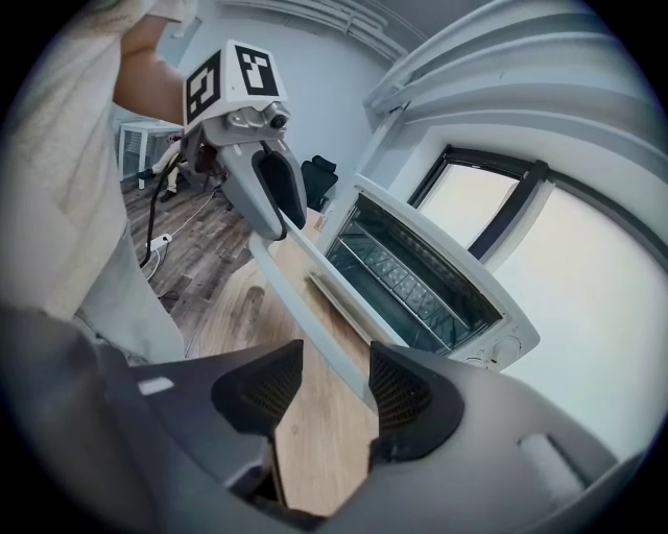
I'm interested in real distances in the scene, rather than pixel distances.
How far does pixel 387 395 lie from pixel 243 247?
160.6cm

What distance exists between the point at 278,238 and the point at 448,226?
135.7cm

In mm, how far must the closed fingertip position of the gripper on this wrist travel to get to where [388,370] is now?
48

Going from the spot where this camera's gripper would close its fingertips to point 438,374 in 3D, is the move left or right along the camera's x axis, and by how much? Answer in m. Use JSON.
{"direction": "right", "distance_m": 0.048}

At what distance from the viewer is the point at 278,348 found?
7.6cm

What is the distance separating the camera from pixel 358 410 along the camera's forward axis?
20.9cm

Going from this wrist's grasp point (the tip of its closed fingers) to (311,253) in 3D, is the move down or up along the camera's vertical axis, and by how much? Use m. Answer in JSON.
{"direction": "up", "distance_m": 0.063}

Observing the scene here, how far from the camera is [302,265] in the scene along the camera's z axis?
43.5 centimetres

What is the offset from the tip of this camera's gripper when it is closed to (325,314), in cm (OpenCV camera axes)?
(-2.0, 5.9, 23.7)

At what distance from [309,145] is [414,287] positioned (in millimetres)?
2267

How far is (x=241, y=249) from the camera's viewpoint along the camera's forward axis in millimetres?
1334

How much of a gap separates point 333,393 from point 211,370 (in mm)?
249

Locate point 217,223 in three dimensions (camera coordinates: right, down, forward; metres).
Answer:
(-1.261, -0.436, 1.394)

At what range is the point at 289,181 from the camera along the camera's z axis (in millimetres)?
170

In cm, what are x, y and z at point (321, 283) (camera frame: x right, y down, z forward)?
(-3.6, 4.3, 36.9)

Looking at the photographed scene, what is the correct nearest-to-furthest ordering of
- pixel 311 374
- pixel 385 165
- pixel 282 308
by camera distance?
pixel 311 374 < pixel 282 308 < pixel 385 165

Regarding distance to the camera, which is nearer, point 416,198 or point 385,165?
point 416,198

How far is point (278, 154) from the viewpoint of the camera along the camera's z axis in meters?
0.15

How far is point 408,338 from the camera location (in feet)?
1.28

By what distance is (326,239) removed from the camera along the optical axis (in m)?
0.34

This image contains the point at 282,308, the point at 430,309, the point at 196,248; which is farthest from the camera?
the point at 196,248

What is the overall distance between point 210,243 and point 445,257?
1.62 meters

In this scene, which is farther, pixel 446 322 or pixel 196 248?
pixel 196 248

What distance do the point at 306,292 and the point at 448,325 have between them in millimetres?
348

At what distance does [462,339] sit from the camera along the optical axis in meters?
0.22

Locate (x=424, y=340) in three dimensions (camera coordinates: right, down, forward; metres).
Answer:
(0.228, 0.198, 0.358)

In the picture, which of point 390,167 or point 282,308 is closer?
point 282,308
